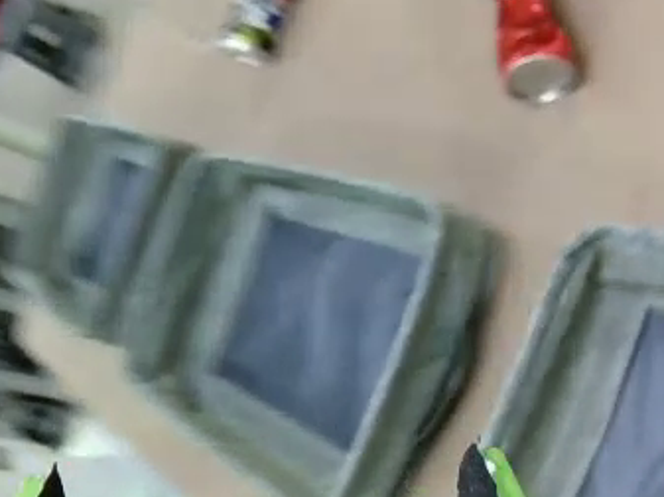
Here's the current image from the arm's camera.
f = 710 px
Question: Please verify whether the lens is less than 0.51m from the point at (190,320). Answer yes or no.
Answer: no

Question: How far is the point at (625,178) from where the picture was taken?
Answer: 0.44m

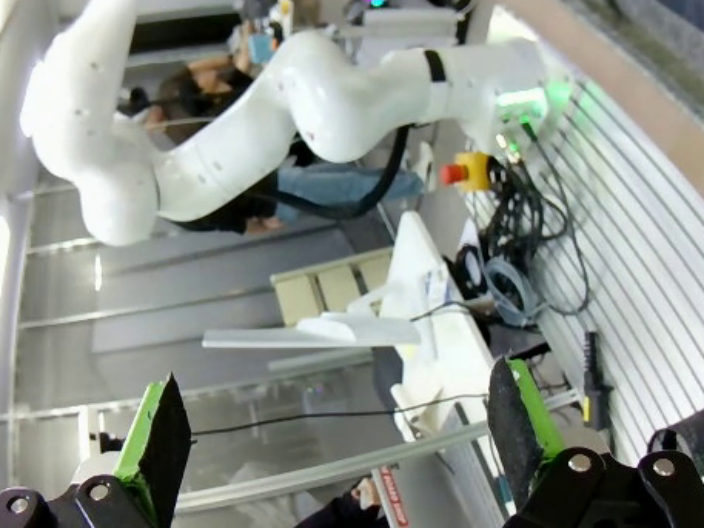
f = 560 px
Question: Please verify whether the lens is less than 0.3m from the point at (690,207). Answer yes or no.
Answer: no

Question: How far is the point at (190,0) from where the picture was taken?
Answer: 4.67m

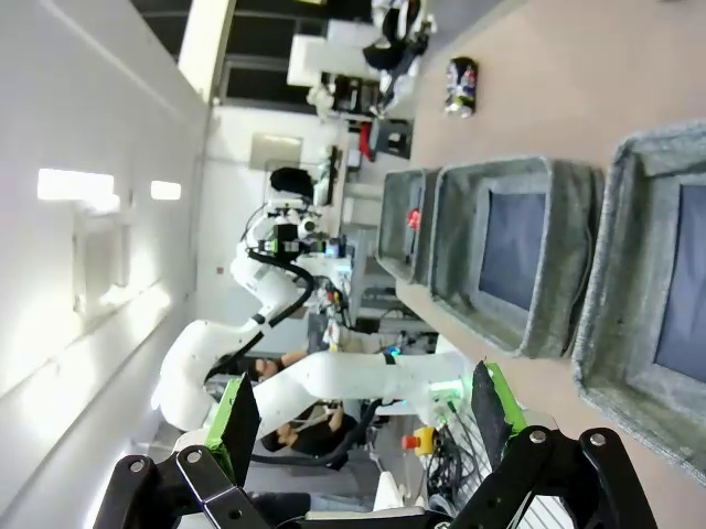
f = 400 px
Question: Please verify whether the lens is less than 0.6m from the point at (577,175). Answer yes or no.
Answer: yes

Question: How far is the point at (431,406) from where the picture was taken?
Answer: 0.94m

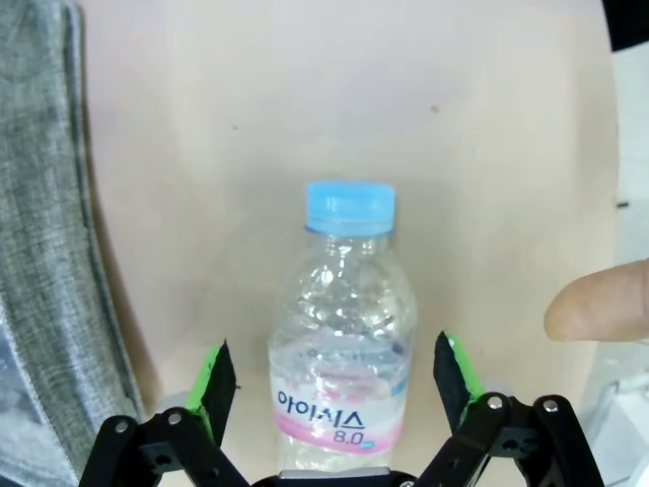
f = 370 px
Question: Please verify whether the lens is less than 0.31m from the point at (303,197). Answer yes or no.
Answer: yes

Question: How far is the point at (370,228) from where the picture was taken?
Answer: 0.12m

